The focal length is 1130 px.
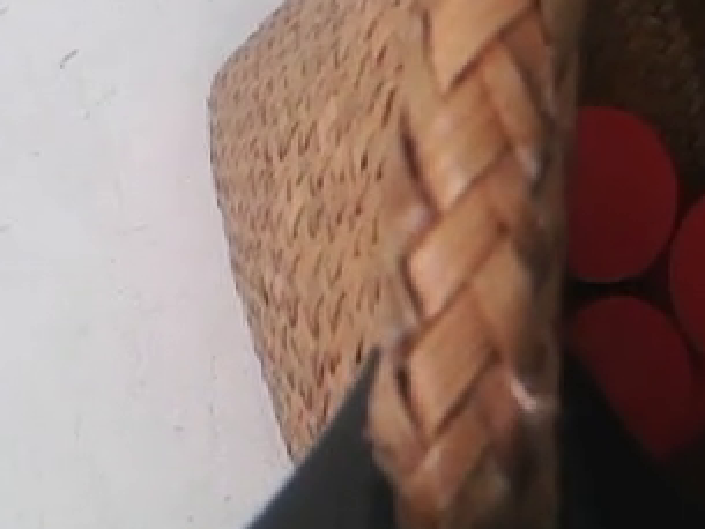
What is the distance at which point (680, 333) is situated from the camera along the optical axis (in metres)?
0.318

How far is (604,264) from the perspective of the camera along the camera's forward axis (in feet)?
1.007

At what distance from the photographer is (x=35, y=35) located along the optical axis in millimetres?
304

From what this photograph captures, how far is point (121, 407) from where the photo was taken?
31.3cm

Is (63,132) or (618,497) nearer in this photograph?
(618,497)

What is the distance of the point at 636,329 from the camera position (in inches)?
12.24

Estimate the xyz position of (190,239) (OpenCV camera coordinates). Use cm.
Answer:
(-4.4, -0.7, 31.8)

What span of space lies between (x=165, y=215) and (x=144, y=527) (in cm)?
8.1

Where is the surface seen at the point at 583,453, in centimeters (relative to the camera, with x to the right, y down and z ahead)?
(1.9, 1.5, 9.3)

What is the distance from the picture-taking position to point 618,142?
12.03 inches

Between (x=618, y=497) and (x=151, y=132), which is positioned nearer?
(x=618, y=497)

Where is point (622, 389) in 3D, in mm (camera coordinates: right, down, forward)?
(73, 34, 310)

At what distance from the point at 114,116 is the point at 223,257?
0.158 feet

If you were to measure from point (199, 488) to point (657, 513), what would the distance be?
246 mm

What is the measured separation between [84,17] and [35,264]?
0.066 meters

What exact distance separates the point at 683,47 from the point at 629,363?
0.119 meters

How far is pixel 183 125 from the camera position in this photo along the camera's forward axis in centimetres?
31.7

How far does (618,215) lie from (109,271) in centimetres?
13.7

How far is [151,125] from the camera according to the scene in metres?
0.314

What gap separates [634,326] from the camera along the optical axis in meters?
0.311
